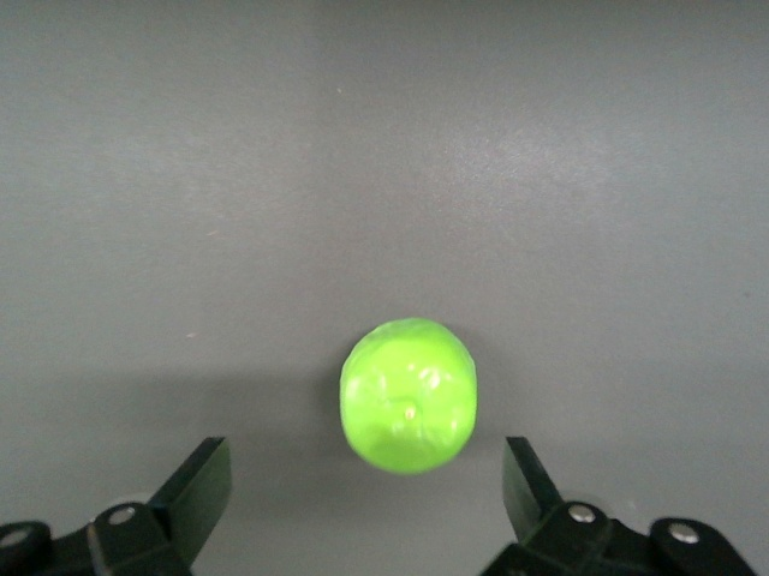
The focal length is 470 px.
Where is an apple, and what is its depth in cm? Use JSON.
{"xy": [409, 394], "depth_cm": 21.0}
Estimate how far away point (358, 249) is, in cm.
27.9
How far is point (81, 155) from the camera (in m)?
0.28
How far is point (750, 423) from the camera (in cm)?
27.9
